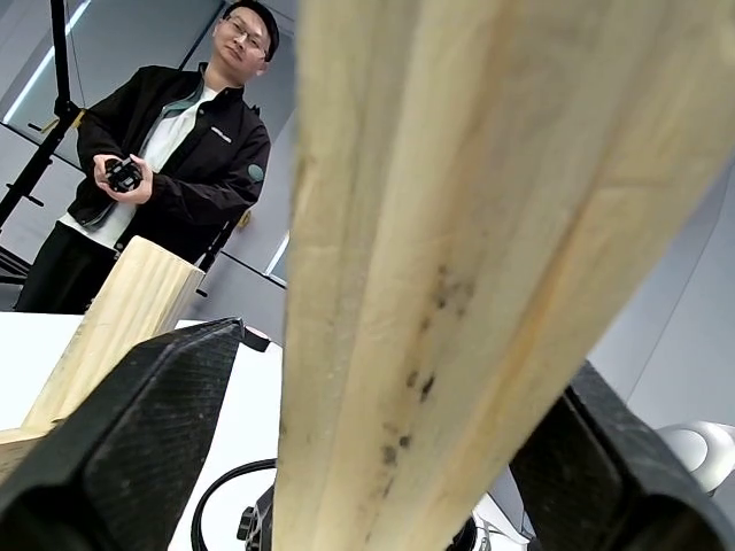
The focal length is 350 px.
Q1. Which one's nearer, the spot at column 385, row 534 or the spot at column 433, row 350? Tell me briefly.
A1. The spot at column 433, row 350, I think.

Q2. Less than 3 cm between the lens and the spot at column 171, row 450? (yes/no)
A2. no

Q3. What is the true 3D distance from the spot at column 206, row 371 to the spot at column 385, row 534? A rough figure will do. Tell me briefly.
A3. Approximately 5 cm.

Q4. Is the spot at column 206, row 371 nearer the camera than the spot at column 145, row 488 is? (yes/no)
A4. no

Q5. Need depth of the spot at column 296, row 351 from the camera. A rough figure will do. Tell me briefly.
A5. That's 6 cm.

Q6. What's the depth of the spot at column 338, row 432 in this frame? A rough figure will do. Tell me briefly.
A6. Roughly 7 cm from the viewpoint.

Q7. How far apart are the spot at column 145, row 488 and the spot at column 296, row 351 in real space, point to point? A rough figure will do. Tell me briefly.
A7. Close to 3 cm.

